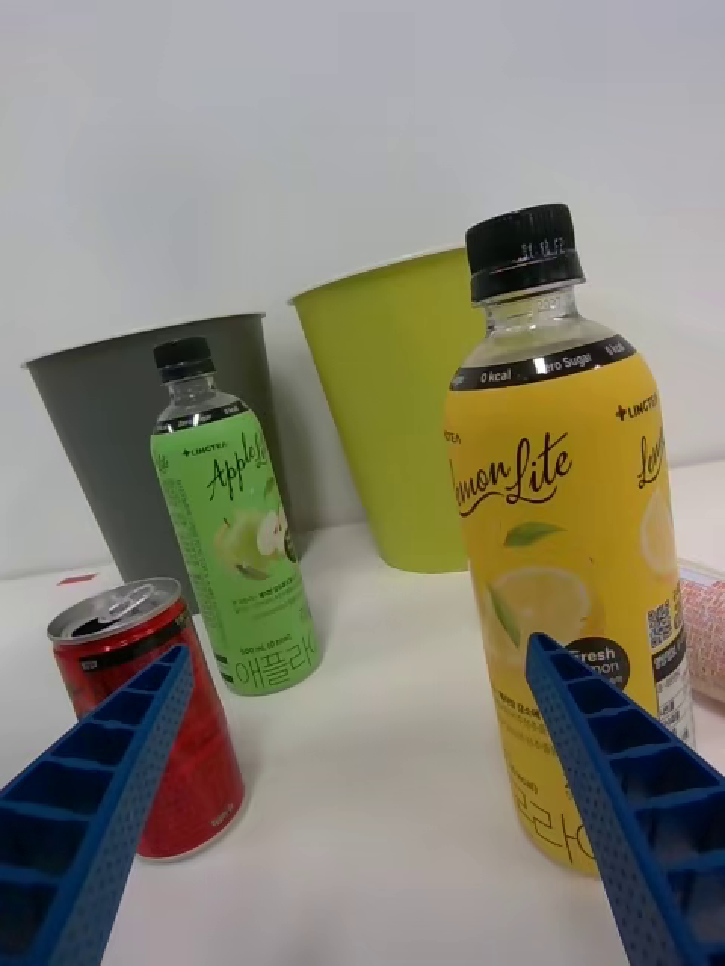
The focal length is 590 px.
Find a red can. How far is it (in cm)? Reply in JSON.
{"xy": [203, 782], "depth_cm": 23.9}
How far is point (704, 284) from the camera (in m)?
0.521
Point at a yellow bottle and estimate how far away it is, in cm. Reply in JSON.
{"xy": [558, 458], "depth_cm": 15.5}
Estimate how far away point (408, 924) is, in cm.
19.4
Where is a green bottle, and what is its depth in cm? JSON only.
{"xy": [215, 471], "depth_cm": 31.3}
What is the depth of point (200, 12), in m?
0.505
